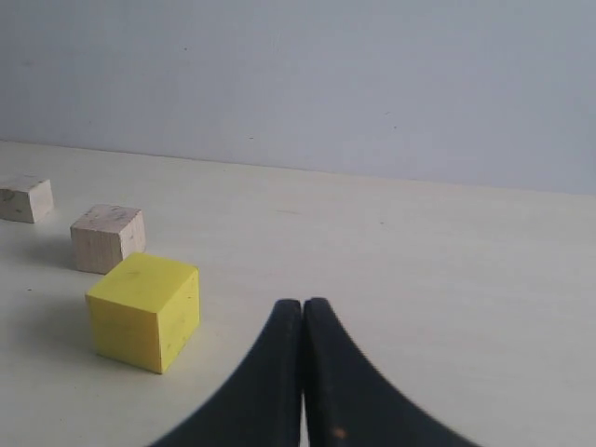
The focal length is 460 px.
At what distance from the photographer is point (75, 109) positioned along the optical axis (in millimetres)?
701

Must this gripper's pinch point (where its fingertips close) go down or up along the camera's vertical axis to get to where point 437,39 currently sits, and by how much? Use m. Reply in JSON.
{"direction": "up", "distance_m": 0.245}

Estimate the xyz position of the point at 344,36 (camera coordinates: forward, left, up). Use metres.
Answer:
(0.601, -0.063, 0.220)

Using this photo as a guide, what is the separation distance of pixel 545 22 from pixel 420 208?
26.9 cm

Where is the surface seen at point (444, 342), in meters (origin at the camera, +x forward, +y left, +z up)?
(0.397, -0.128, -0.118)

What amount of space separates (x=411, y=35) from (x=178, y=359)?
47.2 centimetres

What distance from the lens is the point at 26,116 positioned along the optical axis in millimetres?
717

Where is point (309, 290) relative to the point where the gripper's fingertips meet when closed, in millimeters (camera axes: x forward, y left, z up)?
(330, -12, -50)

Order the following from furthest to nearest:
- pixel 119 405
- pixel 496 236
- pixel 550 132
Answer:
pixel 550 132, pixel 496 236, pixel 119 405

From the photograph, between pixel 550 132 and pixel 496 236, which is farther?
pixel 550 132

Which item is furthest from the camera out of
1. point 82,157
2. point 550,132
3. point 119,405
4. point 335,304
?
point 82,157

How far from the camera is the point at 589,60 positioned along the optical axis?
580 mm

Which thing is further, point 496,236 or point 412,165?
point 412,165

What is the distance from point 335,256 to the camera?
1.653 feet

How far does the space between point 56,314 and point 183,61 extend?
38.5cm

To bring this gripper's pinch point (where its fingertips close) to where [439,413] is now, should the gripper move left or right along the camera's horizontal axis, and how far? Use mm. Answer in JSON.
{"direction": "right", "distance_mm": 101}

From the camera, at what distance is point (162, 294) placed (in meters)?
0.340

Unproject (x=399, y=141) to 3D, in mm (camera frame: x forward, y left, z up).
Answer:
(661, -149, 92)

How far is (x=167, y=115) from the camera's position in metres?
0.686

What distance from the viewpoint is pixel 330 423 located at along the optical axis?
0.217 feet

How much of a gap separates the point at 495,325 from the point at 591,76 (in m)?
0.375

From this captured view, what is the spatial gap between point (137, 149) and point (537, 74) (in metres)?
0.578

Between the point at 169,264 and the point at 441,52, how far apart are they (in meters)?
0.440

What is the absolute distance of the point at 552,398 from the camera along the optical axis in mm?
350

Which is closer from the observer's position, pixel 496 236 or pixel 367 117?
pixel 496 236

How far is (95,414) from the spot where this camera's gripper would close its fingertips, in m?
0.267

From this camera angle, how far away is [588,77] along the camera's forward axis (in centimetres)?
59.0
